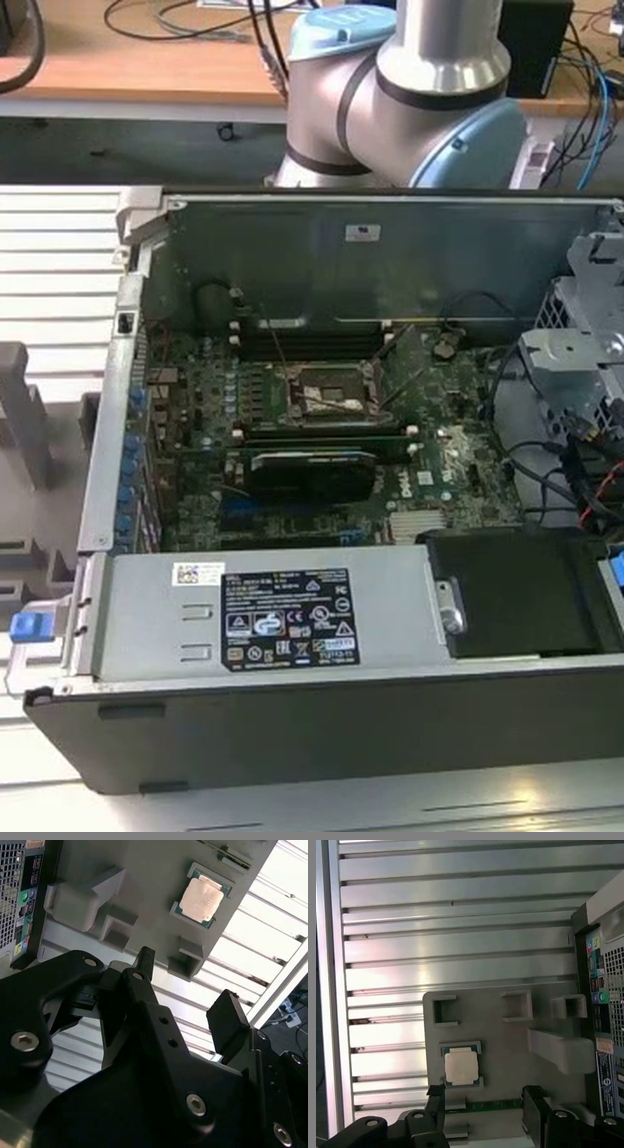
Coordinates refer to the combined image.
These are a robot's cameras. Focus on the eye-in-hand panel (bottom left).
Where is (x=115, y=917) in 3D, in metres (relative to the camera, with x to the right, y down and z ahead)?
(-0.044, -0.088, 0.295)

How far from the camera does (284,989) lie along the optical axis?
1.212 feet

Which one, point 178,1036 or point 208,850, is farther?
point 208,850

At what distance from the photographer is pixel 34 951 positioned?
35.8 cm

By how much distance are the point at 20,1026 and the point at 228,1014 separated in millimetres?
101

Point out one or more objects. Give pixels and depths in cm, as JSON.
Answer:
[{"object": "cpu", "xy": [201, 899], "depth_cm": 29.4}]

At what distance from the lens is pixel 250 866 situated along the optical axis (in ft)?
0.860

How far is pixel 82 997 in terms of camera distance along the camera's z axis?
4.03 inches

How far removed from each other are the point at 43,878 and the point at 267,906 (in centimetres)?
27.6

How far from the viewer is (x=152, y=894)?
12.26 inches

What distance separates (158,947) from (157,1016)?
0.272 metres

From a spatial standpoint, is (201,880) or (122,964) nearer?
(122,964)

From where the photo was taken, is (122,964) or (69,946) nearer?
(122,964)

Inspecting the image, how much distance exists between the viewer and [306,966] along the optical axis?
0.345 m

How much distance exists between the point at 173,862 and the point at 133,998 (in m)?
0.249

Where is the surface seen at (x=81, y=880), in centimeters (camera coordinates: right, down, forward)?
(-8.7, -13.7, 31.1)

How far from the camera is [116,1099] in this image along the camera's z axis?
0.064m

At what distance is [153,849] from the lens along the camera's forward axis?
0.935ft
